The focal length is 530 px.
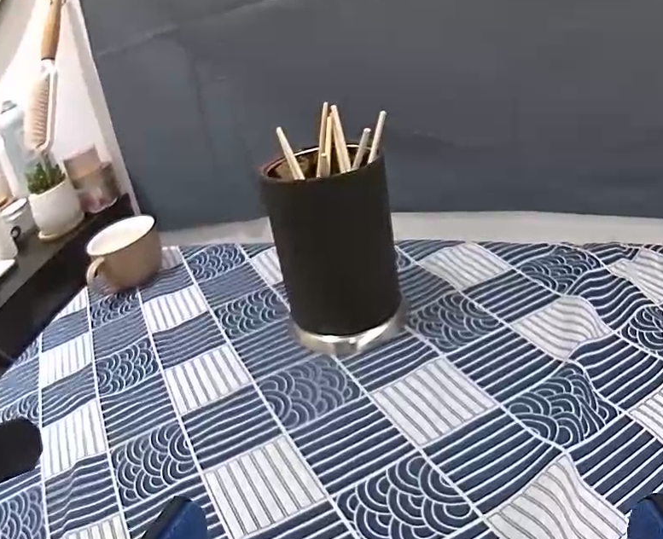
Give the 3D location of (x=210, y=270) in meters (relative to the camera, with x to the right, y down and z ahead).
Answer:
(-0.158, -0.001, 0.674)

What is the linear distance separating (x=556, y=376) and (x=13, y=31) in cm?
95.8

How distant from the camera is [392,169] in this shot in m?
0.668

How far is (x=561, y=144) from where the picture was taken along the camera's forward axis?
578 mm

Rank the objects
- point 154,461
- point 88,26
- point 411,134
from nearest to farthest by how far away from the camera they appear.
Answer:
point 154,461, point 411,134, point 88,26

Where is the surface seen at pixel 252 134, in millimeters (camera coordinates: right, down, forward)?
(-111, -187, 702)

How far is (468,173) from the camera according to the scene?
2.093 ft

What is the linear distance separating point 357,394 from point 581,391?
18.3 cm

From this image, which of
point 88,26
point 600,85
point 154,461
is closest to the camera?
point 154,461

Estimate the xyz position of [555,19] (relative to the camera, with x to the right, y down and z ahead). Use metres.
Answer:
(0.234, -0.290, 0.502)

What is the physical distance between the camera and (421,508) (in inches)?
12.43

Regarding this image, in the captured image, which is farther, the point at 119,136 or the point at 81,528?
the point at 119,136

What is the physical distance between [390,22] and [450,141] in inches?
6.55

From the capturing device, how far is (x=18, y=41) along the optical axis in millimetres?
725

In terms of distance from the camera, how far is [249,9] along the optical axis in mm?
608

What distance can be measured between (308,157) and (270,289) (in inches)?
6.83

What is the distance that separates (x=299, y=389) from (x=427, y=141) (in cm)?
35.4

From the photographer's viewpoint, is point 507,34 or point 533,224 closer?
point 507,34

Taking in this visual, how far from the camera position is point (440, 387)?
41.2 centimetres

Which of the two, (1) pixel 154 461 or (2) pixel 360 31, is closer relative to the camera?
(1) pixel 154 461

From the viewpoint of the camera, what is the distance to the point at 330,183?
0.408 m

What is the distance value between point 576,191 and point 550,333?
9.67 inches

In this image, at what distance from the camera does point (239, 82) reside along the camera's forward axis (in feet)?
2.191
